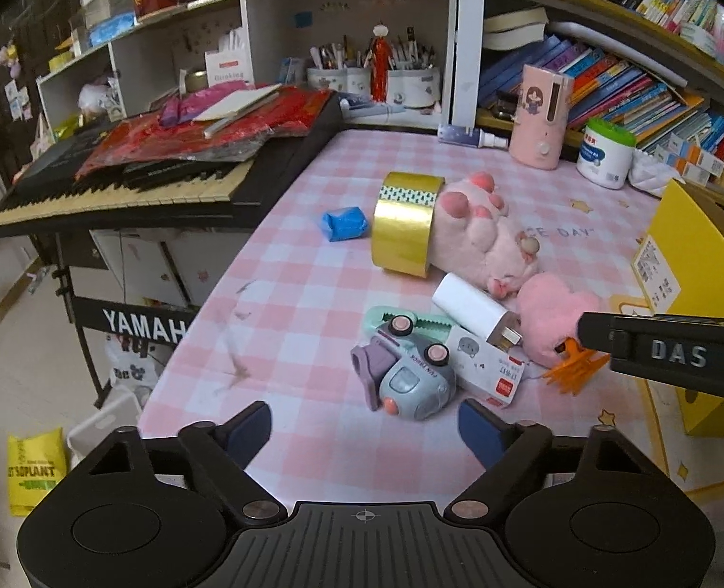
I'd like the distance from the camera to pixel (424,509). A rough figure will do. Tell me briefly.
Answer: Seen from the camera, pixel (424,509) lies at a depth of 2in.
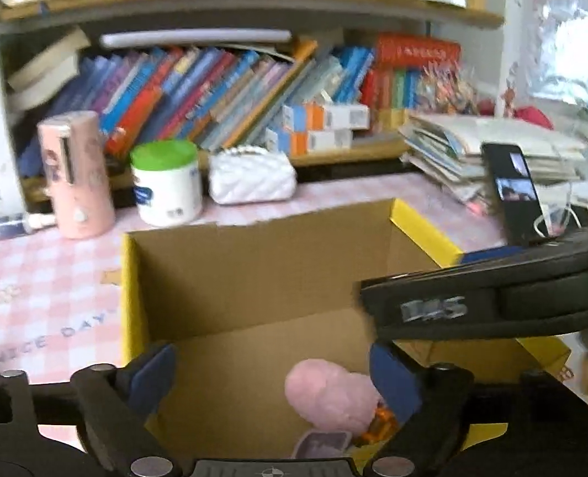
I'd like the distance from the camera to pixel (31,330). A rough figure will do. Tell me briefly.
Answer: Seen from the camera, pixel (31,330) lies at a depth of 14in.
